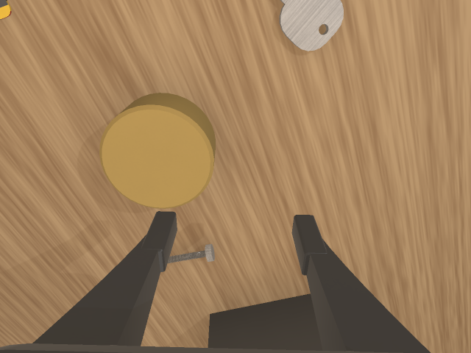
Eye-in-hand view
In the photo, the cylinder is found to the left of the gripper.
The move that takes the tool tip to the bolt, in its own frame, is 2.3 cm left, 5.2 cm down and 4.3 cm forward.
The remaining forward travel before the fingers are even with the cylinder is 2.4 cm.
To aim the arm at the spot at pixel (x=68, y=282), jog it 10.2 cm left and 7.8 cm down.
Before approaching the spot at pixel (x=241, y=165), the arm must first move 0.3 cm right and 0.0 cm up.
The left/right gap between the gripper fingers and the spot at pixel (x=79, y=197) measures 8.2 cm left.
